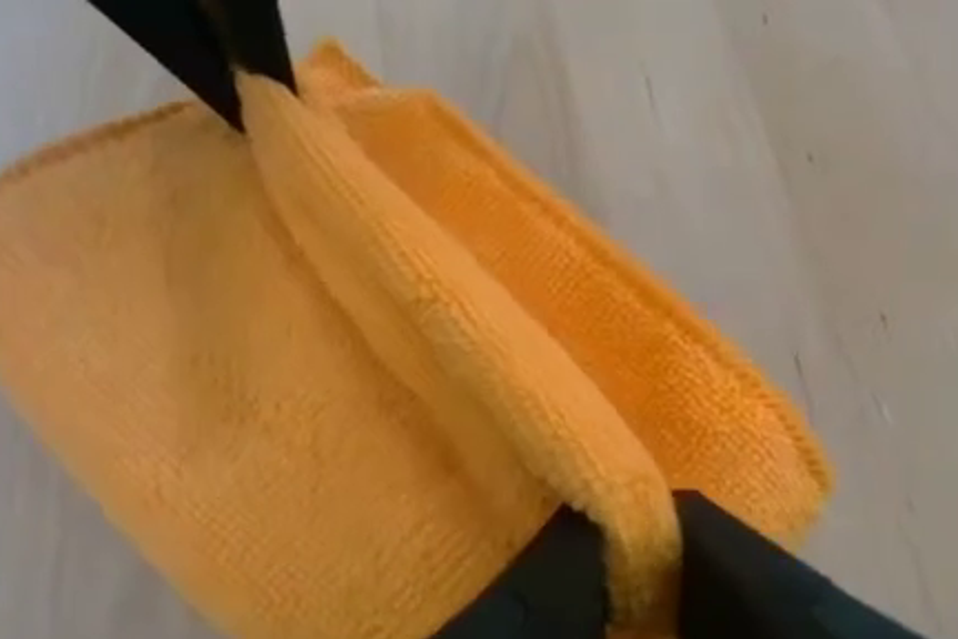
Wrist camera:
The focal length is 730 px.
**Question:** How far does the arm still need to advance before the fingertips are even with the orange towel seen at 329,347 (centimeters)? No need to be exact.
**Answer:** 4

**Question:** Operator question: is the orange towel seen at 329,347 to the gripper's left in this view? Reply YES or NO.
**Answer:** YES

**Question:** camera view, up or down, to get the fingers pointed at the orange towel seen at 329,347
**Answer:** up

